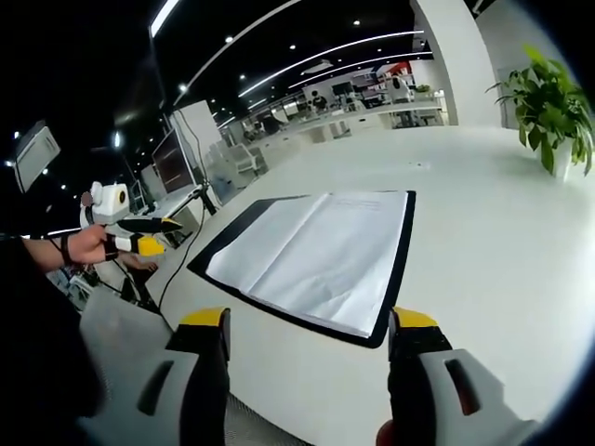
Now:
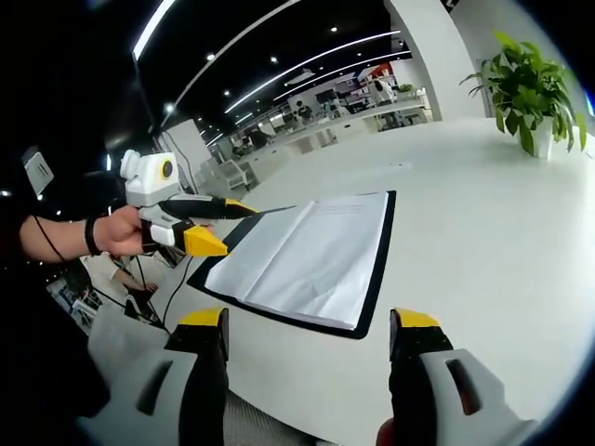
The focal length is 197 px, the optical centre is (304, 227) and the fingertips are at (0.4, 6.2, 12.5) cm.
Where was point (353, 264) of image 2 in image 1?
[370, 267]
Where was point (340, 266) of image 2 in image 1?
[355, 267]
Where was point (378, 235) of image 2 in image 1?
[397, 237]
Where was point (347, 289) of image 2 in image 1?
[363, 294]
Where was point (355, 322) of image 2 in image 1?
[370, 330]
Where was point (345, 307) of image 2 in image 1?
[360, 313]
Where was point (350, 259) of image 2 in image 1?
[367, 260]
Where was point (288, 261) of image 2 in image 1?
[299, 255]
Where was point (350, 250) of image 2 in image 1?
[367, 249]
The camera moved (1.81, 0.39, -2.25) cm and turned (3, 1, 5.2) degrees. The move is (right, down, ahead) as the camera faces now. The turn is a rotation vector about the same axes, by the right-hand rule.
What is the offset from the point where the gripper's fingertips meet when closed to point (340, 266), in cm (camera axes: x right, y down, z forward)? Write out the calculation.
Same point in image 1: (355, 267)
Lens distortion: too large to triangulate
Depth: about 27.0 cm
Right of the camera: about 5.0 cm
Down from the camera: about 5.5 cm
From the fingertips = (right, down, depth) - fingertips = (5.0, 5.5, 27.0) - (0.4, 6.2, 12.5) = (4.6, -0.7, 14.5) cm
Is that point where the fingertips would close? no
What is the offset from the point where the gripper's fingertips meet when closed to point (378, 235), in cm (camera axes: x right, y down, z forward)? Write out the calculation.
Same point in image 1: (397, 237)
Lens distortion: too large to triangulate
Depth: about 29.4 cm
Right of the camera: about 11.6 cm
Down from the camera: about 1.3 cm
From the fingertips = (right, down, depth) - fingertips = (11.6, 1.3, 29.4) - (0.4, 6.2, 12.5) = (11.2, -4.9, 16.9) cm
Is that point where the fingertips would close? no
